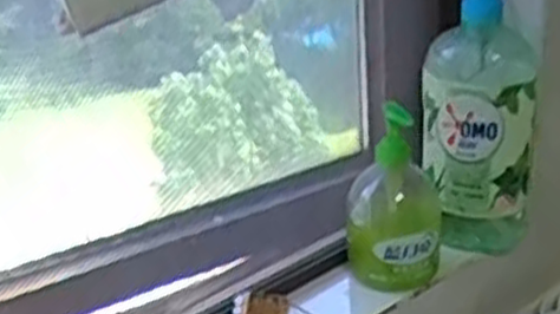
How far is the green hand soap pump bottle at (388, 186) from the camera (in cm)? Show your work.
Edges: (394, 101), (394, 293)
Actual size: about 17.7 cm
Size in the image = 293 - 101 = 192 px
Focal length: about 910 px
Distance = focal length * actual size / size in the image = 910 * 17.7 / 192 = 83.9 cm
